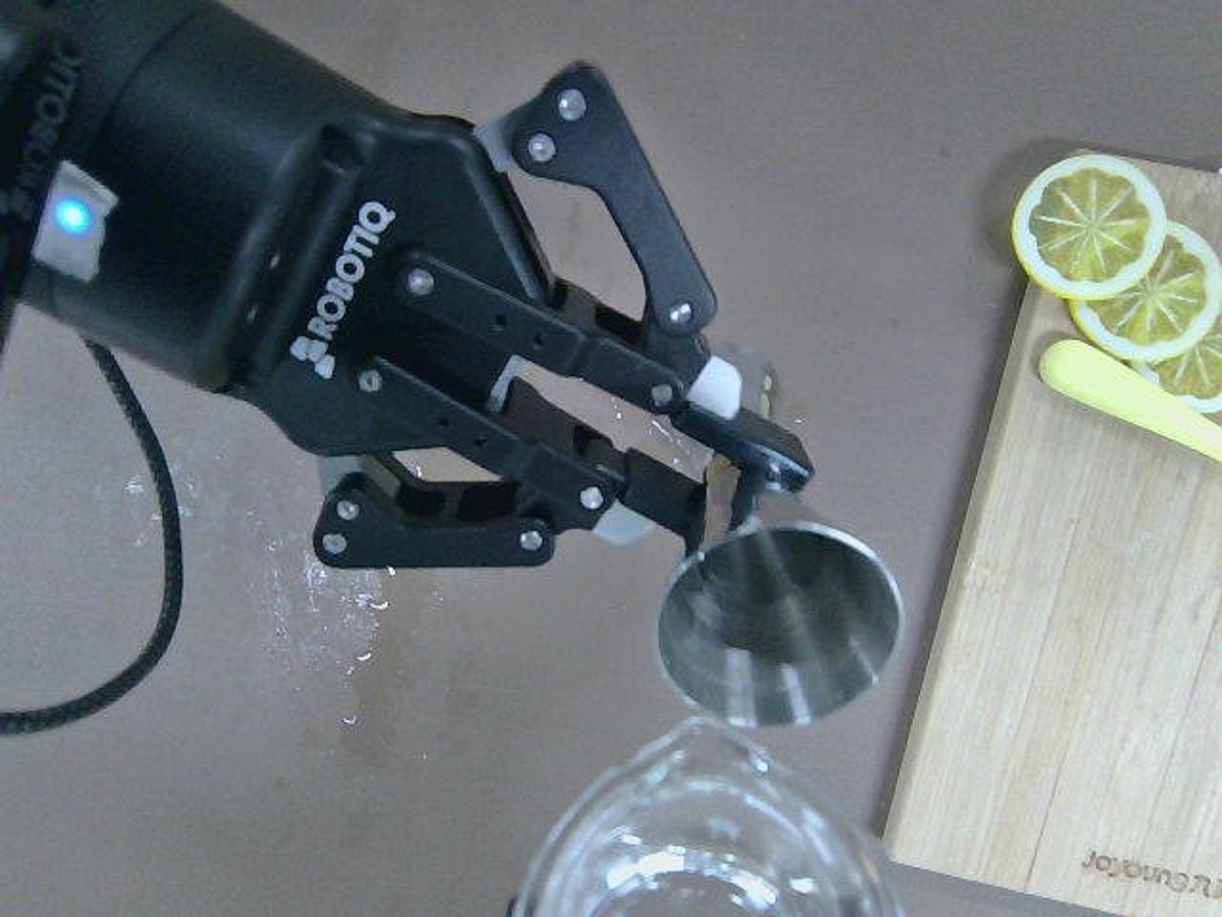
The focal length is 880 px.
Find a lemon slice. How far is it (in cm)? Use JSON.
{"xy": [1089, 230], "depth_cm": 36.4}
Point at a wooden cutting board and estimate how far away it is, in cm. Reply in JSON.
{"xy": [1062, 768], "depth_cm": 40.1}
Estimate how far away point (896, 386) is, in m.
0.40
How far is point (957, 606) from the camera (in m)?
0.40
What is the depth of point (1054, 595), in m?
0.39
